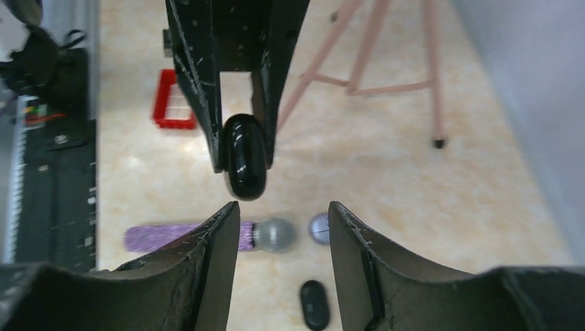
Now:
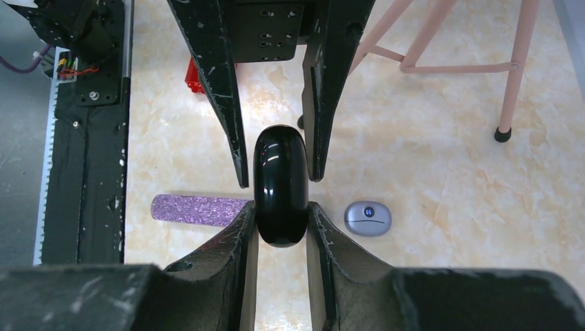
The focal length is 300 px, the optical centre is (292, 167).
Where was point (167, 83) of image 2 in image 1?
[133, 121]
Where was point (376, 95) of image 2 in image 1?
[328, 117]
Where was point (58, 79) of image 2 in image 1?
[24, 126]
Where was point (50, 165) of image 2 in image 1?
[19, 210]
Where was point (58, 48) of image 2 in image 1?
[22, 98]
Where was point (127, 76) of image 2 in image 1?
[93, 118]
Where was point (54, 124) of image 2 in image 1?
[21, 169]
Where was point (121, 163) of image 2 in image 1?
[90, 201]
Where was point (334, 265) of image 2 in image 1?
on the gripper
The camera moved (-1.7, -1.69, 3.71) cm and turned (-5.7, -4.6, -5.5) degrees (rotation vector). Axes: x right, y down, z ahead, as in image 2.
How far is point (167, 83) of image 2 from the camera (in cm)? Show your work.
In image 1: (133, 121)
Lens distortion: small
Corrected for the turn = (133, 121) rotated by (5.7, 4.6, 5.5) degrees = (166, 78)
Shift in y = 78 − 83 = -5 px, too small to triangulate
Depth ≈ 48.5 cm
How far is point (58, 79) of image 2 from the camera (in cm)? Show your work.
In image 1: (24, 126)
Lens distortion: small
Corrected for the turn = (24, 126) rotated by (5.7, 4.6, 5.5) degrees = (65, 75)
Shift in x = 65 − 58 = 7 px, too small to triangulate
Depth ≈ 49.1 cm
